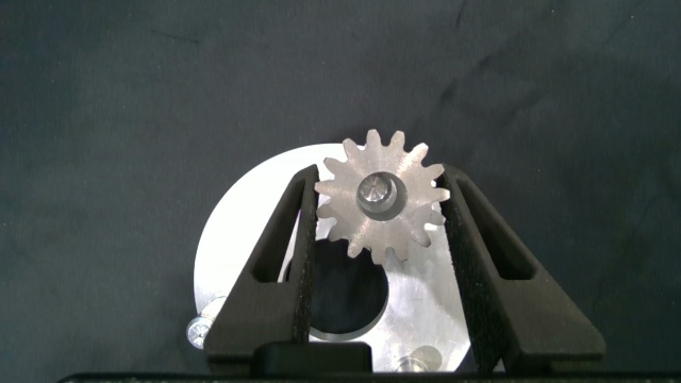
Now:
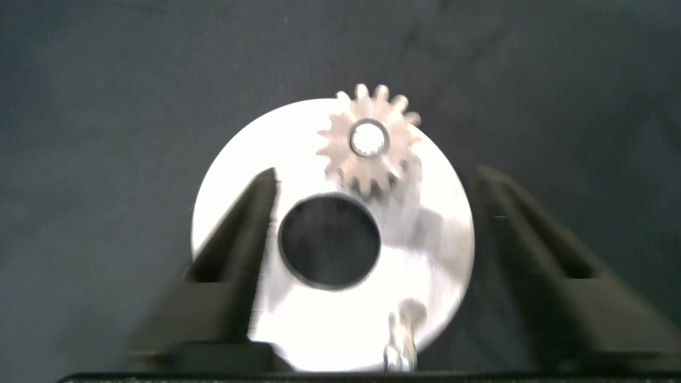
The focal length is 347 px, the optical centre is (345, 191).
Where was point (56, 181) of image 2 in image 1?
[66, 201]
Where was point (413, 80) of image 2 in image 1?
[445, 136]
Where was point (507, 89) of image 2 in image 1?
[536, 154]
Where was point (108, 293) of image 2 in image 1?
[107, 321]
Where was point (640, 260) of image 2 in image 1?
[656, 334]
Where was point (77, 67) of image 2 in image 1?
[102, 88]
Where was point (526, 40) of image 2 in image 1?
[559, 108]
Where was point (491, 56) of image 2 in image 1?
[523, 120]
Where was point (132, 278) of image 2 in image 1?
[135, 308]
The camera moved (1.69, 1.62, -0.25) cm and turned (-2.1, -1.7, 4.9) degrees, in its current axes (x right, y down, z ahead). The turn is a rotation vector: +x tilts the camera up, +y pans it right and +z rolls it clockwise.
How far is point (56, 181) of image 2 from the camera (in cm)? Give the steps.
Match in image 1: (66, 201)
Lens distortion: small
Corrected for the turn = (66, 201) rotated by (2.1, 1.7, -4.9) degrees = (84, 211)
Parallax in y = 211 - 181 = 30 px
Pixels from centre = 211 - 191 = 20 px
Depth = (focal length * move down - pixels from centre * move ahead) / parallax = (347 * 1.62 - 20 * (-0.25)) / 30 = (562.14 - (-5)) / 30 = 567.14 / 30 = 18.9 cm
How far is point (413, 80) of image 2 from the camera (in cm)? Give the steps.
Match in image 1: (445, 136)
Lens distortion: small
Corrected for the turn = (445, 136) rotated by (2.1, 1.7, -4.9) degrees = (451, 113)
Parallax in x = 451 - 413 = 38 px
Pixels from centre = 451 - 345 = 106 px
Depth = (focal length * move right - pixels from centre * move ahead) / parallax = (347 * 1.69 - 106 * (-0.25)) / 38 = (586.43 - (-26.5)) / 38 = 612.93 / 38 = 16.1 cm
